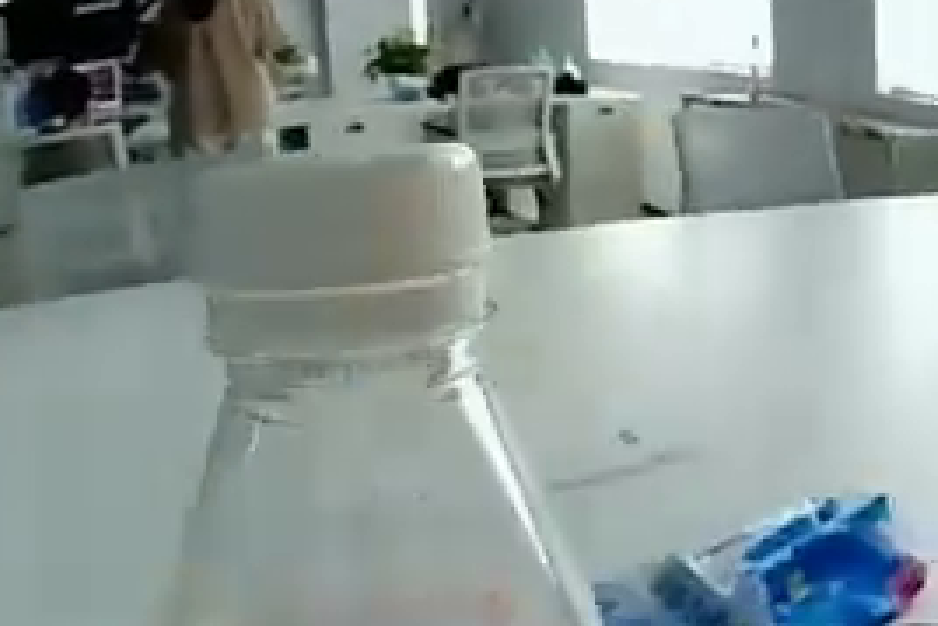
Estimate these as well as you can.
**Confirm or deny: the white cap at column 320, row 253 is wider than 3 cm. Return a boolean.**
false

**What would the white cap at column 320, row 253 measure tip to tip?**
3.0 cm

